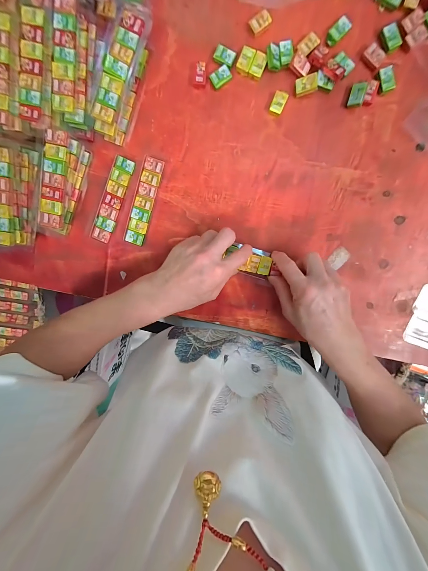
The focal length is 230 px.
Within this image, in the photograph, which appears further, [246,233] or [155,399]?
[246,233]

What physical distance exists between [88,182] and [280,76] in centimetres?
29.0

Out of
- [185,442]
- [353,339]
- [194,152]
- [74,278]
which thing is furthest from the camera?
[74,278]

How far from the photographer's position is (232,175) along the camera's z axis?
0.320 m

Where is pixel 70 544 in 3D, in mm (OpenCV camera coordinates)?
(-83, 150, 133)

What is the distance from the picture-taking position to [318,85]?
29.3 centimetres

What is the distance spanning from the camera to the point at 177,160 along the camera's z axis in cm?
31.9

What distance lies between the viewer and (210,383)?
239 millimetres

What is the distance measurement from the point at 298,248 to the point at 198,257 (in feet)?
0.515

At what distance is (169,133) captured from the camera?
12.48 inches

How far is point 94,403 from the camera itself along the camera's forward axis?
23.6cm

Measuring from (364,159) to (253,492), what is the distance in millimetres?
391

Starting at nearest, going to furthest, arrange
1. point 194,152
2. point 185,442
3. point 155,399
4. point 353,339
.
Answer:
point 185,442 < point 155,399 < point 353,339 < point 194,152

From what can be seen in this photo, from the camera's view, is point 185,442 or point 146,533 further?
point 185,442

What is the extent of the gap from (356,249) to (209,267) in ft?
0.733

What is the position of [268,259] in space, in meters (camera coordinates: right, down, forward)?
(0.076, -0.036, 0.320)

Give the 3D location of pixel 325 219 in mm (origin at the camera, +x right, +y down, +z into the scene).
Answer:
(157, -94, 323)

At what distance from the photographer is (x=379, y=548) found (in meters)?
0.152

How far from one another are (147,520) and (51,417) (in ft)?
0.365

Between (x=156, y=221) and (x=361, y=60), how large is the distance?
33.5 cm

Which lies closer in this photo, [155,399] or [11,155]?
[155,399]

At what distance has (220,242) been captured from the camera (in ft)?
0.884

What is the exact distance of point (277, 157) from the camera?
0.315m
